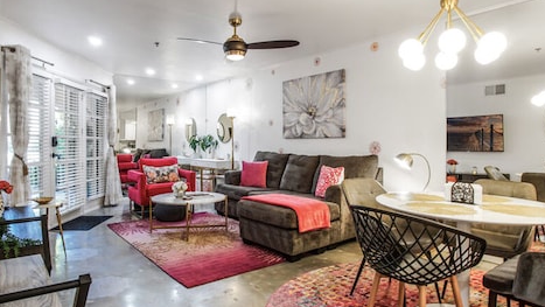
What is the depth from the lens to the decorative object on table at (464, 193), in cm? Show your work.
Opposite edges: (445, 189), (483, 193)
Physical span parallel to the image plane ≈ 24.9 cm
Span in the image = sqrt((483 - 445)^2 + (193 - 189)^2) = 38 px
Focal length ≈ 340 px
Distance from the camera = focal length * physical span / span in the image = 340 * 24.9 / 38 = 222.8 cm
